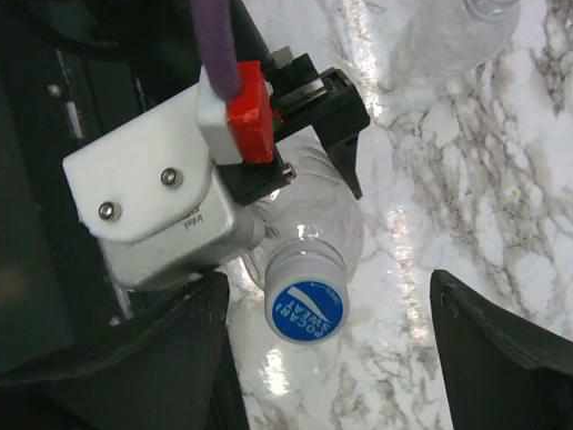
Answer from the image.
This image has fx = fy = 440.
Ignore everything else; how wide is the white-sided bottle cap? A rough figure will do. 1 inch
